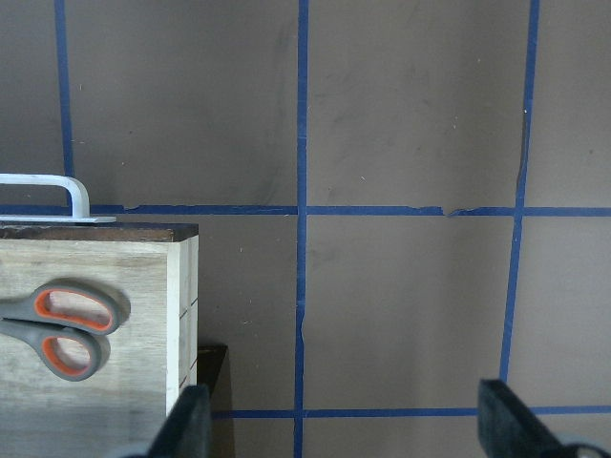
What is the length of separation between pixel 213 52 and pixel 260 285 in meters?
0.251

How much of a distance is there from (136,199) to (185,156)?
7.1cm

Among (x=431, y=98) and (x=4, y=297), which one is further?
(x=431, y=98)

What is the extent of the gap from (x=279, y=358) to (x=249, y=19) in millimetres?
366

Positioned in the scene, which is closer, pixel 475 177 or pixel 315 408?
pixel 475 177

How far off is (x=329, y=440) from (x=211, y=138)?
0.374m

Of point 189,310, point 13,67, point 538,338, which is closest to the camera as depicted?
point 189,310

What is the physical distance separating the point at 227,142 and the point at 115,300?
0.195 metres

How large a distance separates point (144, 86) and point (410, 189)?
0.980ft

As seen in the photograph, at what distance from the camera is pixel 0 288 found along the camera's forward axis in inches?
14.32

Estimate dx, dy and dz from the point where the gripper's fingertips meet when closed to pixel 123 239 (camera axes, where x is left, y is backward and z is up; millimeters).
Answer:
(135, -136, 52)

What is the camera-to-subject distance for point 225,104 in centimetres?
46.0

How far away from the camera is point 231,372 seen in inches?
20.04

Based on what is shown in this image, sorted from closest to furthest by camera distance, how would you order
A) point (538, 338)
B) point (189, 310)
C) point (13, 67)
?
1. point (189, 310)
2. point (13, 67)
3. point (538, 338)

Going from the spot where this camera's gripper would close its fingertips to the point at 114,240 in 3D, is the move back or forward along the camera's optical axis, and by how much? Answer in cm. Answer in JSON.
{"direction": "forward", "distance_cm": 13.7}

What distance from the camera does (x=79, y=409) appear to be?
37.3 cm

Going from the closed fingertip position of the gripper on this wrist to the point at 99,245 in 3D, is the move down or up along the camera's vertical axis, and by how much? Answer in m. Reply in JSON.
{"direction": "up", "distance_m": 0.047}

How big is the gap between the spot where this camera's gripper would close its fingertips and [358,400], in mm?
389

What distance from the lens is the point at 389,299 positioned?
50.0 cm

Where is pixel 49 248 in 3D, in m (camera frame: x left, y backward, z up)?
(0.211, -0.363, -0.015)

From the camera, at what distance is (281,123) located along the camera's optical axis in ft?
1.525

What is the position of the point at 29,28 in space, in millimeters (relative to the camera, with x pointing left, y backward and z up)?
(278, -441, 203)

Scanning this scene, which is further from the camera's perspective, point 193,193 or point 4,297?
point 193,193

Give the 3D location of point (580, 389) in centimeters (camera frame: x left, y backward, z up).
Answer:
(-32.7, -52.6, -19.0)

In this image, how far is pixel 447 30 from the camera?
455 mm

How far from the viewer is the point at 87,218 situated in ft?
1.055

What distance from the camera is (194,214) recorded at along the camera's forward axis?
478 mm
